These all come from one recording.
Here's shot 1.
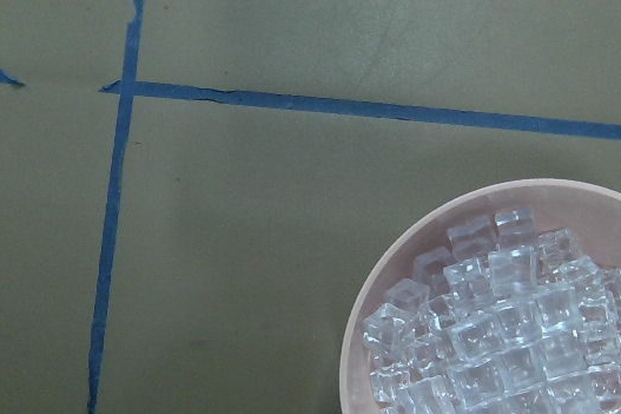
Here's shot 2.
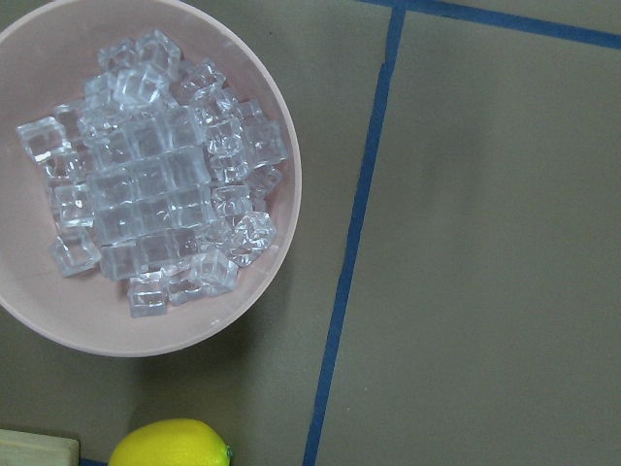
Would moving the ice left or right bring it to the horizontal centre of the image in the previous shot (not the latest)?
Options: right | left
left
